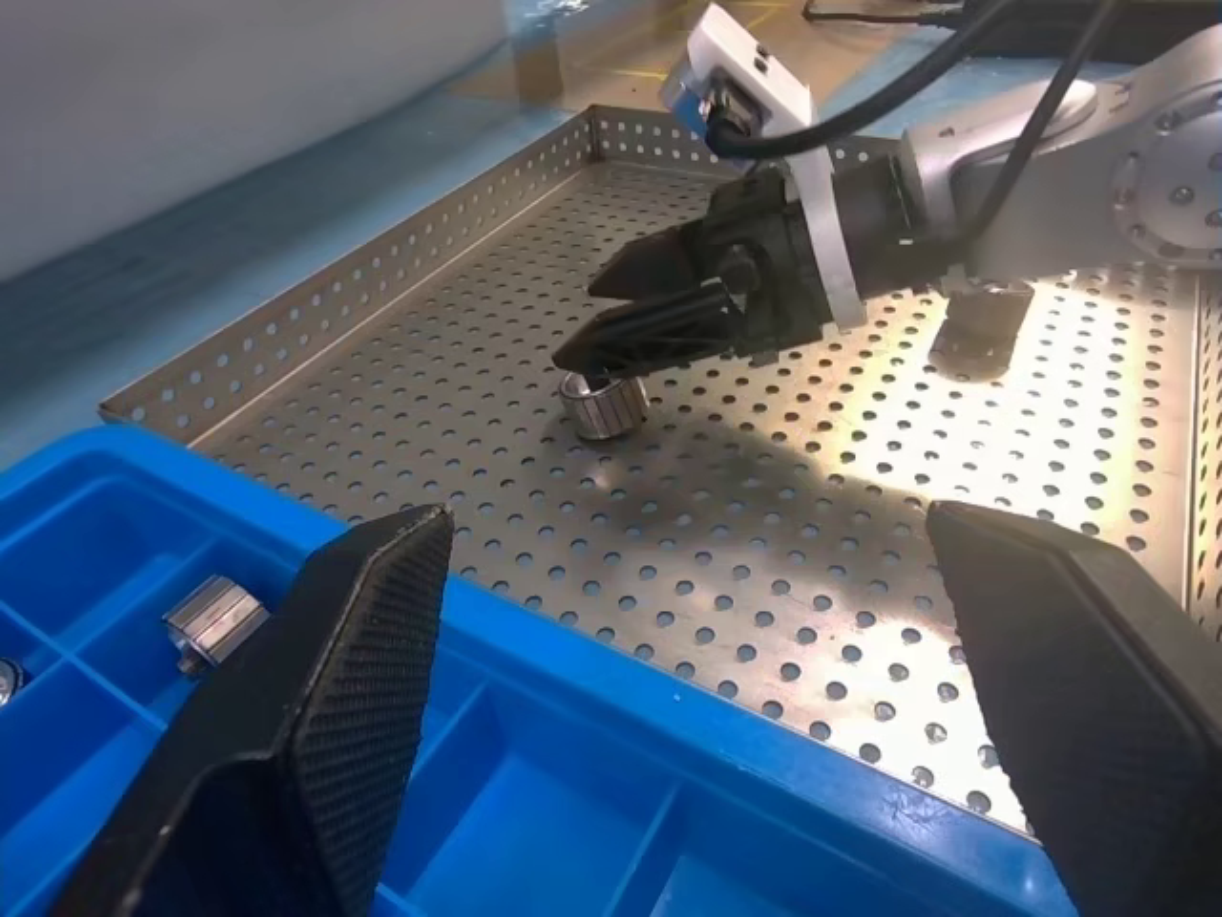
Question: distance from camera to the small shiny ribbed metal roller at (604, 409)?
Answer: About 320 mm.

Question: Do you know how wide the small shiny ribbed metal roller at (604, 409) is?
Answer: roughly 36 mm

